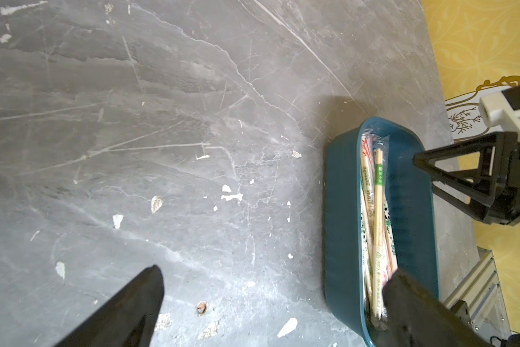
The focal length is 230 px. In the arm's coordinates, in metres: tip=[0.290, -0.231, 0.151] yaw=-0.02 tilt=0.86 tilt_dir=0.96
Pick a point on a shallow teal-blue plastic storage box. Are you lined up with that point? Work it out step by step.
Shallow teal-blue plastic storage box: pixel (407, 182)
Going straight down, the gripper lands at: (184, 240)
Offset right in the image ≈ 0.303 m
Offset up in the image ≈ 0.057 m
Image right, in the arm's axes = (cos(yaw), sin(yaw)) = (cos(-0.02), sin(-0.02)) = (1.000, -0.020)
Image up, in the arm's axes = (-sin(yaw), cos(yaw)) = (0.020, 1.000)
Move = offset right × image right + offset up × image up = 0.303 × (1.000, -0.020) + 0.057 × (0.020, 1.000) = (0.304, 0.051) m
Goal = tip + move = (0.290, -0.231) + (0.304, 0.051) = (0.594, -0.180) m
Length of the move = √(0.304² + 0.051²) = 0.308 m
Lined up (within 0.02 m)? 0.308 ≥ 0.02, so no
